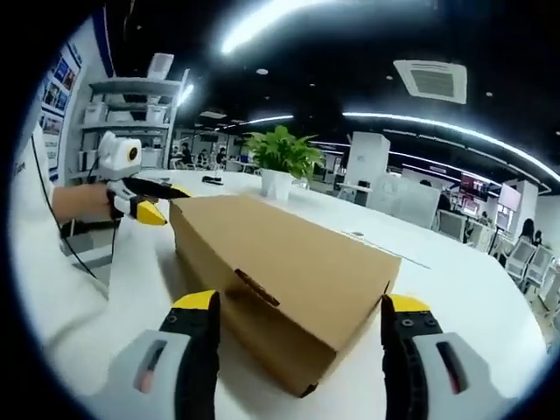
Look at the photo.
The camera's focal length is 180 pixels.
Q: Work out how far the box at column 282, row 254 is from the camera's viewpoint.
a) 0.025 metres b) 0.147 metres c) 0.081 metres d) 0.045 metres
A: b
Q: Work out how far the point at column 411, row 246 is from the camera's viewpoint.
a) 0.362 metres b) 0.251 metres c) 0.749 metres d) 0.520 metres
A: d
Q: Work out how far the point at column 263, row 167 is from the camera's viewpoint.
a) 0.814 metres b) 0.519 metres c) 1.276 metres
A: a
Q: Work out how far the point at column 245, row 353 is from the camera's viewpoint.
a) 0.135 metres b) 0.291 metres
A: a
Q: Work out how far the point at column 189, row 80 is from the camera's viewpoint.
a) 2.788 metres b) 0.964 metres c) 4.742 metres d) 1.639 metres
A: a
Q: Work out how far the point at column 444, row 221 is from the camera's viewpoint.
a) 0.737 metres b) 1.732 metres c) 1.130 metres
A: b
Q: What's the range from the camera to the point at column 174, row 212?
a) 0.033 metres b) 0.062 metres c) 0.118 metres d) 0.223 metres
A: d
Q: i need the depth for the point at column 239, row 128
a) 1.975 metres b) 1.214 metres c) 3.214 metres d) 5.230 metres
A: d
